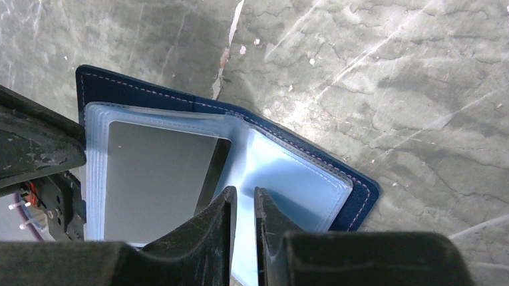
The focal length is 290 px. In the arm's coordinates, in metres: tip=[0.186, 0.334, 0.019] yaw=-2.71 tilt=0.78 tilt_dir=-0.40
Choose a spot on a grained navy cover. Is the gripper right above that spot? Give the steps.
Grained navy cover: at (103, 86)
Where the gripper would land: (257, 187)
Gap right in the picture ≈ -0.059 m
Gap up in the picture ≈ 0.055 m
Picture right, in the arm's axes = (cos(yaw), sin(yaw)) = (cos(-2.71), sin(-2.71)) = (-0.908, -0.418)
Picture up, in the arm's axes = (-sin(yaw), cos(yaw)) = (0.418, -0.908)
Move = gap right × picture right + gap up × picture up = -0.059 × (-0.908, -0.418) + 0.055 × (0.418, -0.908) = (0.077, -0.025) m
Target = tip + move = (0.186, 0.334) + (0.077, -0.025) = (0.263, 0.309) m
Distance to move = √(0.077² + (-0.025)²) = 0.081 m
Lined up (within 0.02 m)? 0.081 ≥ 0.02, so no
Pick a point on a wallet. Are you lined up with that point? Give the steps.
Wallet: at (179, 145)
Where the gripper would land: (257, 187)
Gap right in the picture ≈ -0.024 m
Gap up in the picture ≈ 0.027 m
Picture right, in the arm's axes = (cos(yaw), sin(yaw)) = (cos(-2.71), sin(-2.71)) = (-0.908, -0.418)
Picture up, in the arm's axes = (-sin(yaw), cos(yaw)) = (0.418, -0.908)
Move = gap right × picture right + gap up × picture up = -0.024 × (-0.908, -0.418) + 0.027 × (0.418, -0.908) = (0.033, -0.014) m
Target = tip + move = (0.186, 0.334) + (0.033, -0.014) = (0.219, 0.320) m
Distance to move = √(0.033² + (-0.014)²) = 0.036 m
Lined up (within 0.02 m)? 0.036 ≥ 0.02, so no
